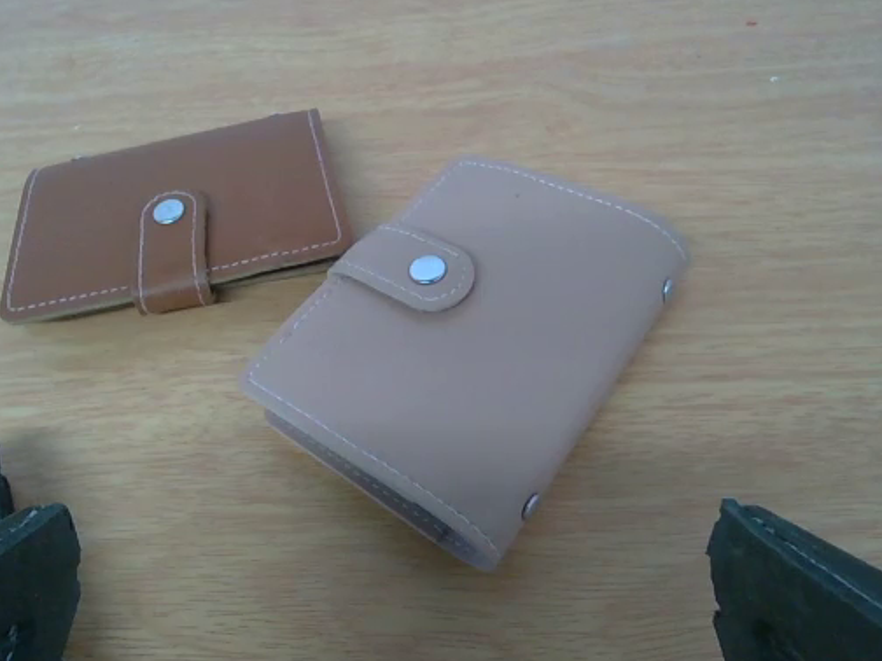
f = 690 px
> Relative to the tan-pink wallet @ (459, 347), where is the dark brown wallet @ (153, 224) along the camera's left/right, up/down and forward/back axes? (in centimetres)
left: 8.9 centimetres / up: 3.5 centimetres / forward: 3.8 centimetres
> Do you think the tan-pink wallet @ (459, 347) is narrow enough for the gripper fingers if they open to 20 centimetres? Return a boolean.
true
